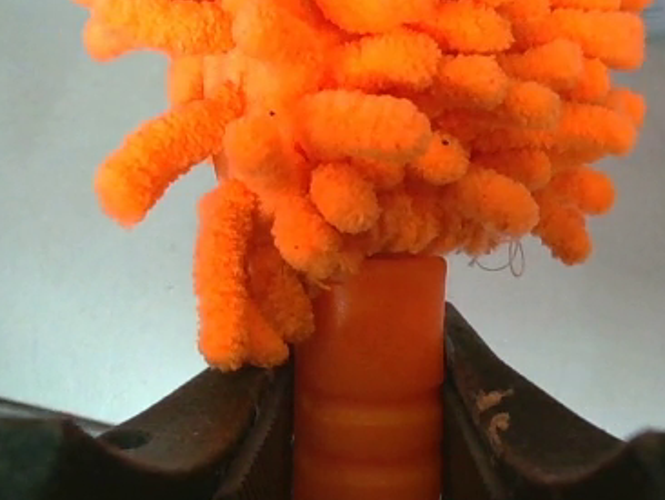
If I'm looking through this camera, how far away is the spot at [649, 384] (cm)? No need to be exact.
I'd estimate 29 centimetres.

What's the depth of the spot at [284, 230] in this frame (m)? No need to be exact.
0.10 metres.

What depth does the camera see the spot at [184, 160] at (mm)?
Close to 100 millimetres.

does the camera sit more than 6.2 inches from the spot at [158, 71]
Yes.

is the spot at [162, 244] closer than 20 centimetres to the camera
No.

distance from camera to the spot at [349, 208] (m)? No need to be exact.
The camera is 0.10 metres from the spot at [349, 208].

